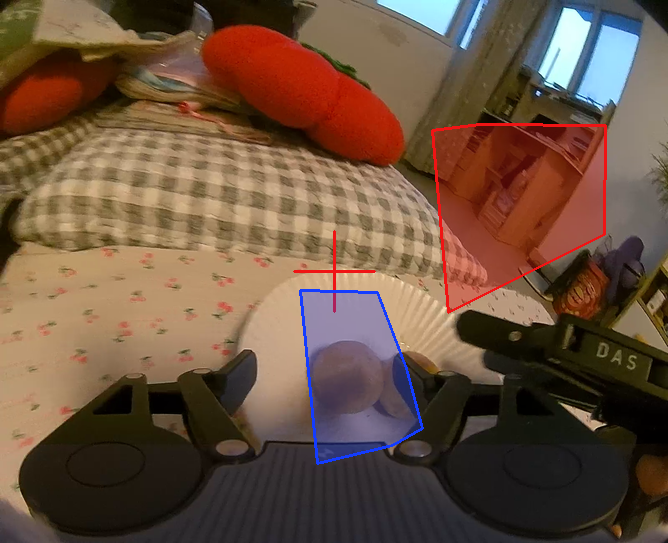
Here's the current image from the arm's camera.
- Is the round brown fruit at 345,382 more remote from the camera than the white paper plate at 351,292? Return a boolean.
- False
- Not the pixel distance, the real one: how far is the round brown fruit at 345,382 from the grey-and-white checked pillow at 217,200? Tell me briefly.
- Looks like 198 mm.
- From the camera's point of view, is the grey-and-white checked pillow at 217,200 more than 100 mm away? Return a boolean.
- True
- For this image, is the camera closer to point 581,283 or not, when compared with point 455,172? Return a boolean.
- True
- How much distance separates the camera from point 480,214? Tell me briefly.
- Maybe 1836 mm.
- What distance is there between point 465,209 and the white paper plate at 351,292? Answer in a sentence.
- The distance is about 1956 mm.
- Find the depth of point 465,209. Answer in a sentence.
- I'd estimate 1901 mm.
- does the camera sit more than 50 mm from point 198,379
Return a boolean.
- True
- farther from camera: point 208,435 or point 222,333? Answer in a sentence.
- I think point 222,333.
